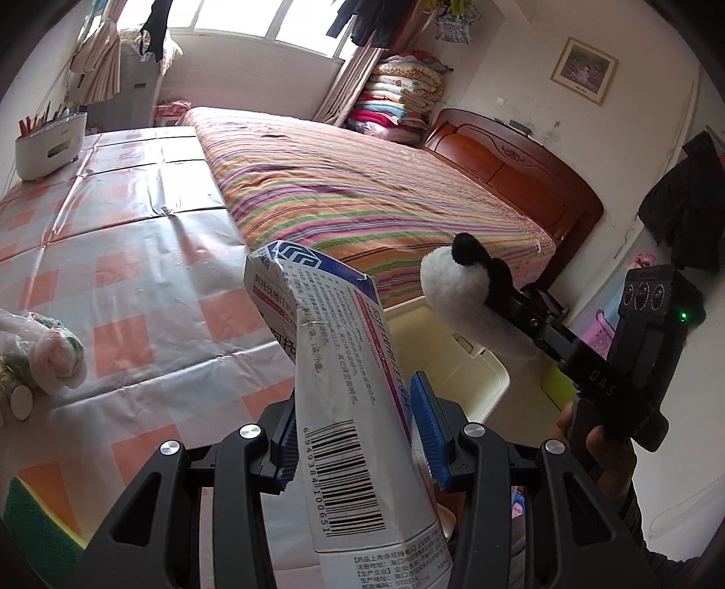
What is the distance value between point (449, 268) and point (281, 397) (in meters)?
0.154

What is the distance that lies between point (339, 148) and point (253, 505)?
1.106 meters

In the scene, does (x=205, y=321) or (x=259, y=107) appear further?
(x=259, y=107)

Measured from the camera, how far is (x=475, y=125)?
1.891m

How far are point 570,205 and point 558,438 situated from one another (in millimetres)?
2042

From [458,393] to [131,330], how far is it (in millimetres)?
401

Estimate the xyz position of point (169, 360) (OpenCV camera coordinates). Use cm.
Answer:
(-15.4, 4.2, 18.0)

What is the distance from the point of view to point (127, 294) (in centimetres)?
19.8

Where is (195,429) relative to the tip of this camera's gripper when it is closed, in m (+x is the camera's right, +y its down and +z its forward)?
(-0.116, 0.050, 0.024)

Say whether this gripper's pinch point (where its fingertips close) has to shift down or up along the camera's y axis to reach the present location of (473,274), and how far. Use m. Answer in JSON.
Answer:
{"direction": "up", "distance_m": 0.054}

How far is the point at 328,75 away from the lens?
2.086 metres

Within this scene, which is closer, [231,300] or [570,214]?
[231,300]

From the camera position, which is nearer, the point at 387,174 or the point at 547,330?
the point at 547,330

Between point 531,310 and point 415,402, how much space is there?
100 mm

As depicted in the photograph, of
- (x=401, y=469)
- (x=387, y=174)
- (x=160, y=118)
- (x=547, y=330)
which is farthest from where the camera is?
(x=160, y=118)

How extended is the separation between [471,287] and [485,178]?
220.9cm

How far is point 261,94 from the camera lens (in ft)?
6.225

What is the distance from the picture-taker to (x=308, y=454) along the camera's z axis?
6.4 centimetres

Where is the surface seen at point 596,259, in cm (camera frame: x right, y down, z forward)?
(171.0, -34.6, 146.9)

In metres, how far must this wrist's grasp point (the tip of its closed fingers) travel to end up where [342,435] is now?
0.065

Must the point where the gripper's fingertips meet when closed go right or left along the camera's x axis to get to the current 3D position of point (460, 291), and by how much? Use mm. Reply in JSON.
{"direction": "right", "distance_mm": 59}

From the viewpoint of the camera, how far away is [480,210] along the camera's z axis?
111.4cm

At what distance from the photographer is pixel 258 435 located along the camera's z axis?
6.7 cm

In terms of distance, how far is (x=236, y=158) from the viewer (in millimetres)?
537

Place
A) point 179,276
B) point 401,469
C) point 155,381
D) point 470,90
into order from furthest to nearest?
point 470,90 > point 179,276 > point 155,381 > point 401,469

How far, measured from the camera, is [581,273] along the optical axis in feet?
5.196

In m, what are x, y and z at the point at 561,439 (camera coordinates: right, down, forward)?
(0.157, 0.105, 0.160)
